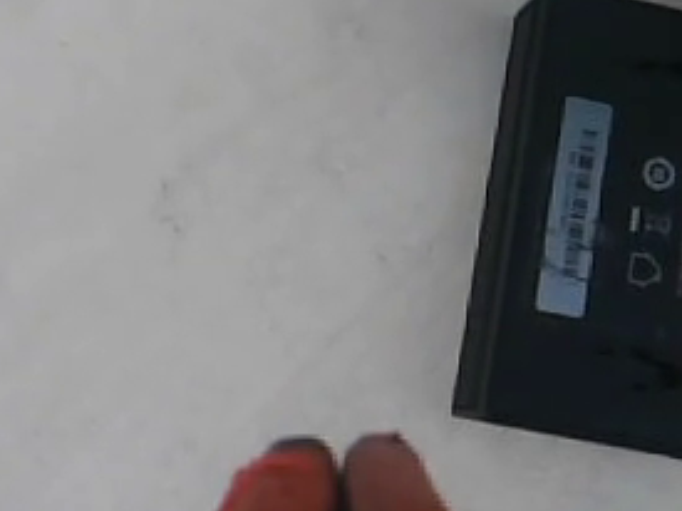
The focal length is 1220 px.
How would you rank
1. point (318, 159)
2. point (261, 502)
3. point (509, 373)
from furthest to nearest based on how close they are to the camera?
point (318, 159), point (509, 373), point (261, 502)

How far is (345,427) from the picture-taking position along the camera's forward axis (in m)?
0.233

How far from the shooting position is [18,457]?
0.223 meters

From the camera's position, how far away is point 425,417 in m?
0.235

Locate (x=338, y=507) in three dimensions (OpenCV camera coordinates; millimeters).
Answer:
(0, 21, 101)

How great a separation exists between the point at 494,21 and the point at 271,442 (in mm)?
95

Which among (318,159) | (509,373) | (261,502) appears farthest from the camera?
(318,159)

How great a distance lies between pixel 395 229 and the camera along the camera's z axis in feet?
0.780

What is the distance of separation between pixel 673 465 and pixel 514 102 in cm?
7.7

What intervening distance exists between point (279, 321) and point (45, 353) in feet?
0.143

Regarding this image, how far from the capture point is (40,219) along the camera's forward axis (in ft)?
0.748

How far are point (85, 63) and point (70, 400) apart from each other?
0.064 meters

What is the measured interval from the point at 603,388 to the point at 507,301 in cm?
2.3

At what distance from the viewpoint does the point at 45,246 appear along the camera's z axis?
22.8 cm

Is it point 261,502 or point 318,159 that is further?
point 318,159

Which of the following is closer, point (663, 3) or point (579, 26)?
point (579, 26)

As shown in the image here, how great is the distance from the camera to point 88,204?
0.229 metres

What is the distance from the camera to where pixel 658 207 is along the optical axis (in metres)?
0.222

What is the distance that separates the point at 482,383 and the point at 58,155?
90 mm

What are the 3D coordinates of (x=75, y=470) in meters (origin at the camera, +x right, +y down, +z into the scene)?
(-0.048, 0.039, 0.225)

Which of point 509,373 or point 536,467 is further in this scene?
point 536,467

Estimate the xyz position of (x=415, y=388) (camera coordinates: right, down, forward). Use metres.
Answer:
(0.014, 0.025, 0.235)

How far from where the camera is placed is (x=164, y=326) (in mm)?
229
